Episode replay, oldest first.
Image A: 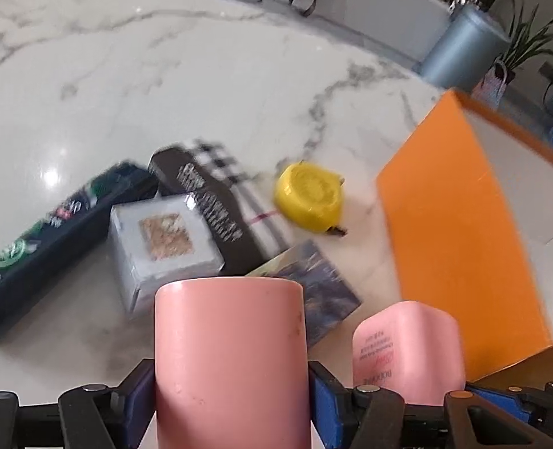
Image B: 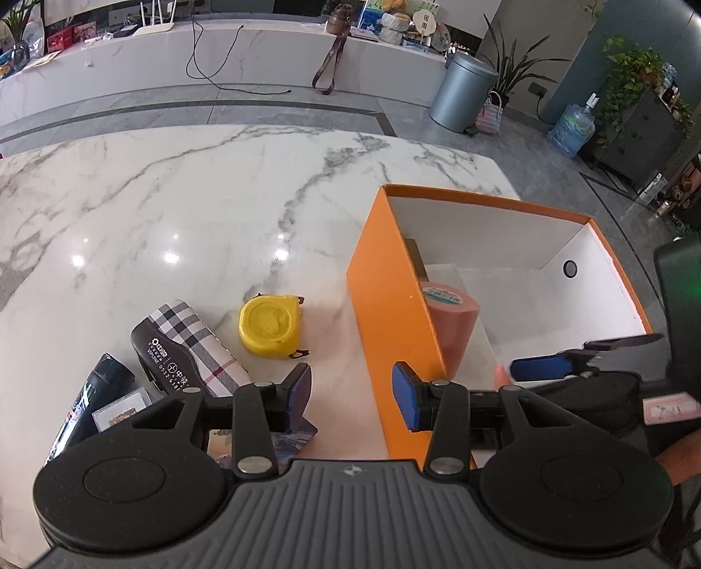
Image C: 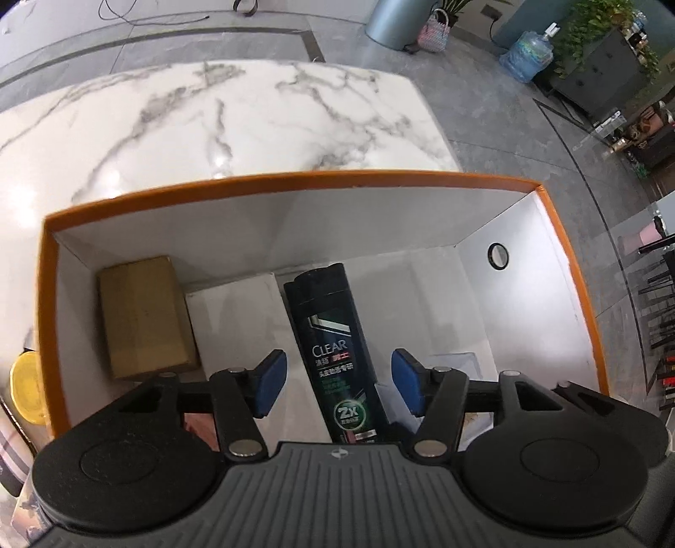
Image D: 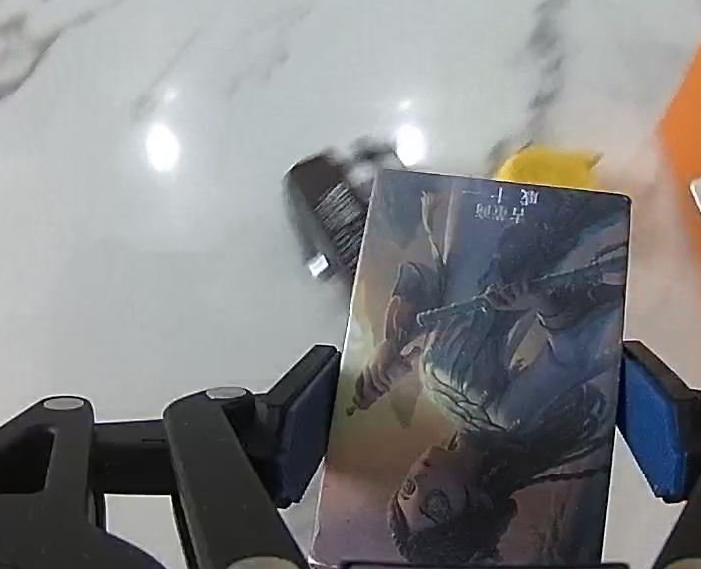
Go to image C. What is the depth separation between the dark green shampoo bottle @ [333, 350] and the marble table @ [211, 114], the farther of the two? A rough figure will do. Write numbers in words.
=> seven centimetres
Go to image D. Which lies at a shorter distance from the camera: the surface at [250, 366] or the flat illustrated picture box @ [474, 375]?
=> the flat illustrated picture box @ [474, 375]
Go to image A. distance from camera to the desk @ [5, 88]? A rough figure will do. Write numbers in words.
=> twenty-nine centimetres
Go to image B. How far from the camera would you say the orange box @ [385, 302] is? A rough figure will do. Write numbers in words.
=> twenty-three centimetres
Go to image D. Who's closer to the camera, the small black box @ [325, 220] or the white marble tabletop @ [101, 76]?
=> the small black box
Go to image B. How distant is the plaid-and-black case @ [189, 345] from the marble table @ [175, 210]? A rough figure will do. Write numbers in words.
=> eighteen centimetres
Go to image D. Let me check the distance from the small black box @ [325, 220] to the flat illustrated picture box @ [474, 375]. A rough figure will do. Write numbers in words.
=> twenty centimetres
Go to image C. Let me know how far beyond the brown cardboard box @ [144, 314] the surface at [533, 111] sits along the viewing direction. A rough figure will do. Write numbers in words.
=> one hundred thirty-five centimetres
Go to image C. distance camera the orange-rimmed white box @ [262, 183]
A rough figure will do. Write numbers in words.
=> twelve centimetres
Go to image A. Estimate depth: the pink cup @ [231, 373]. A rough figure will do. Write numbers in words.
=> twelve centimetres
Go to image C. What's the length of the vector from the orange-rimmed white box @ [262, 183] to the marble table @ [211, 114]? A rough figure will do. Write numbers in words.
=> twenty-one centimetres
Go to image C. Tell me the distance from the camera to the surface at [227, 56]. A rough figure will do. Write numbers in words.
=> eighty-five centimetres
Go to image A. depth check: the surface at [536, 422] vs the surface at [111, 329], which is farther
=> the surface at [111, 329]
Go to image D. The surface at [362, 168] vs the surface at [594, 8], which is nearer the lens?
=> the surface at [362, 168]
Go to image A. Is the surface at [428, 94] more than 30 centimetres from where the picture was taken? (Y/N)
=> Y
